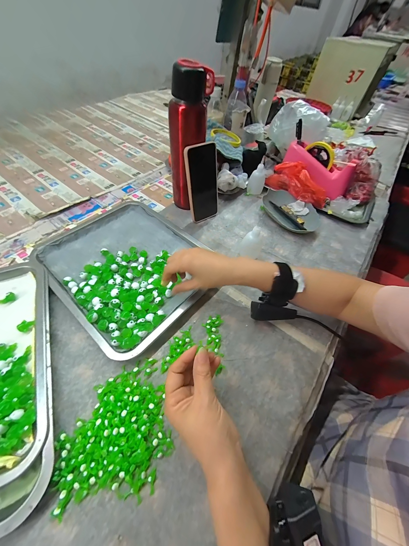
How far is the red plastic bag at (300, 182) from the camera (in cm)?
55.3
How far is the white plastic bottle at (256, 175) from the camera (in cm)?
57.2
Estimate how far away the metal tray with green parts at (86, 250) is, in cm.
41.0
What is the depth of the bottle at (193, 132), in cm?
45.1
